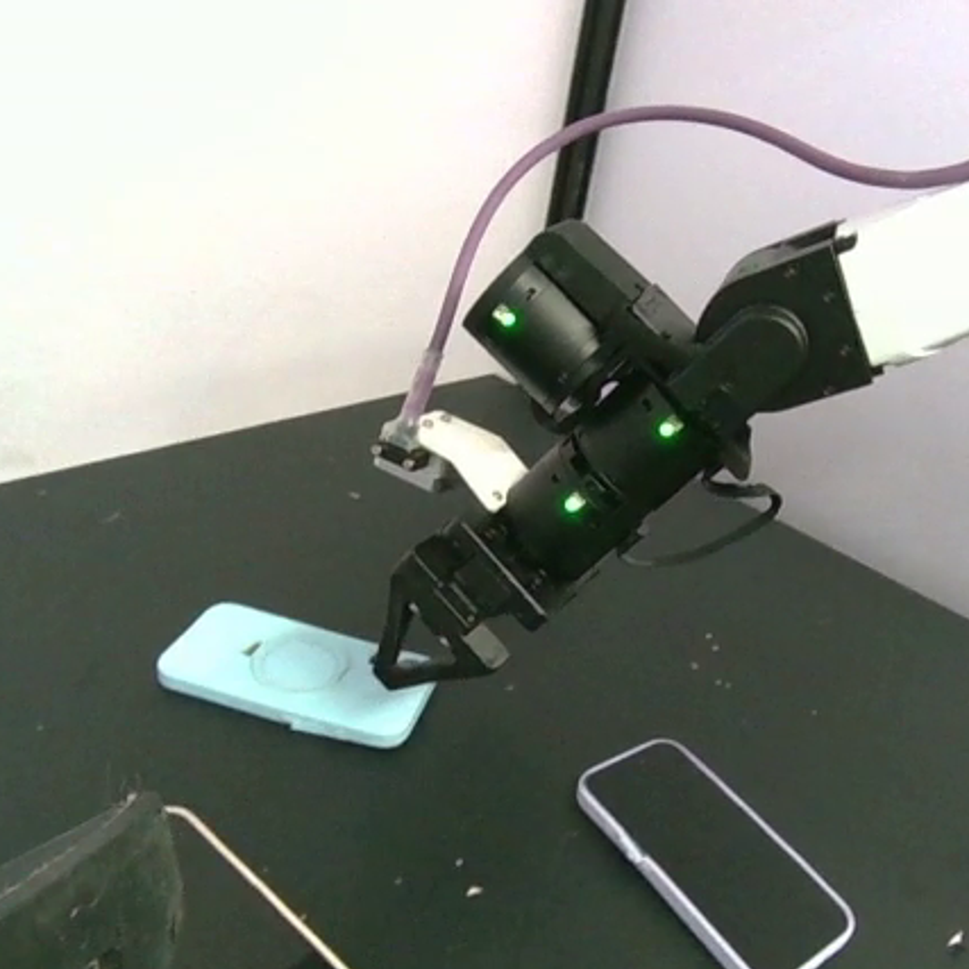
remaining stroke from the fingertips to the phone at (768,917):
24.9 centimeters
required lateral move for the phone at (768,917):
right
